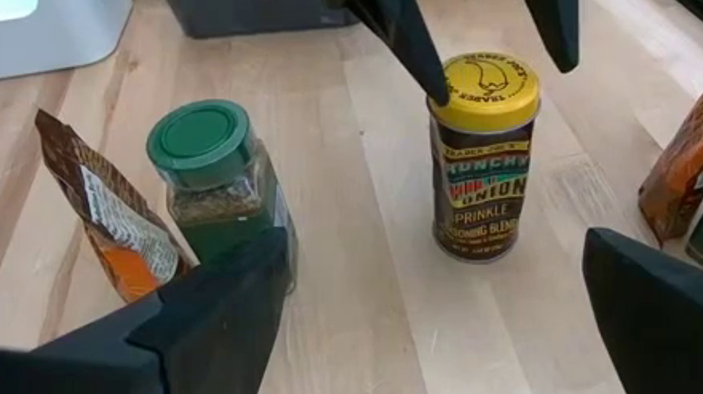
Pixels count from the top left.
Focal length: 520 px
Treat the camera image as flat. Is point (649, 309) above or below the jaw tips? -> Below
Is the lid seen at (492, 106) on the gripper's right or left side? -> Right
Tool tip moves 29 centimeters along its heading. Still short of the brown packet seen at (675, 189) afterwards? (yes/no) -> No
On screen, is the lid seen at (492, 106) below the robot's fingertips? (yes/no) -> No
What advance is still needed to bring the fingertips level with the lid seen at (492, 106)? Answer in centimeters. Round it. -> About 11 centimeters
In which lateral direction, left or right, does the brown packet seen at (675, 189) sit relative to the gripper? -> Right
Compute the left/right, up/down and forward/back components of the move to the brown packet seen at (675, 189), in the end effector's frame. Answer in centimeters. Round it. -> Right: 14 centimeters, then down: 5 centimeters, then forward: 15 centimeters
